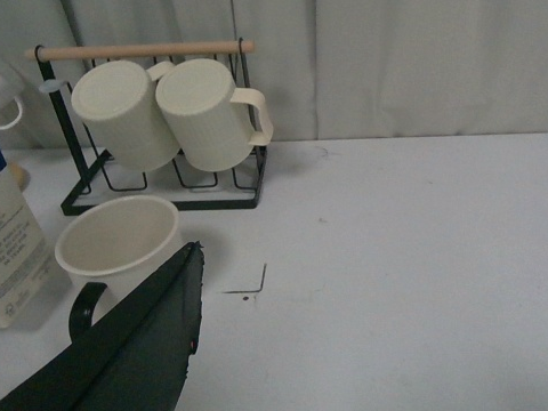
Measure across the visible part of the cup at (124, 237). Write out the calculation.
True size ≈ 9.2 cm
Edge pixels: (72, 280), (169, 201)
Size in pixels = √((169 − 72)² + (280 − 201)²) = 125 px
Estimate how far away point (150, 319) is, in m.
0.075
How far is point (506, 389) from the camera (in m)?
0.337
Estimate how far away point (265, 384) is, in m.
0.346
